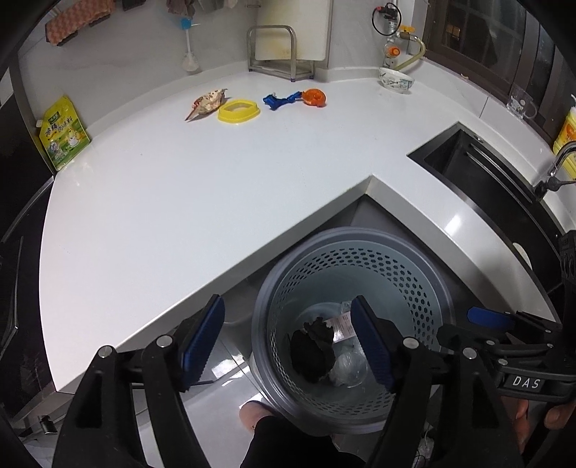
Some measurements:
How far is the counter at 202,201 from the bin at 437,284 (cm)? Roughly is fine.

32 cm.

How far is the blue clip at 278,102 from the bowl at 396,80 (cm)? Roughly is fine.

39 cm.

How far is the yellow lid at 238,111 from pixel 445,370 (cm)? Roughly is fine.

40 cm.

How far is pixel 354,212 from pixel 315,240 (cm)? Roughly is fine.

11 cm.

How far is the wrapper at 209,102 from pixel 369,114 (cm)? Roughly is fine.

32 cm.

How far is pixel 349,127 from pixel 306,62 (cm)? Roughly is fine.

35 cm.

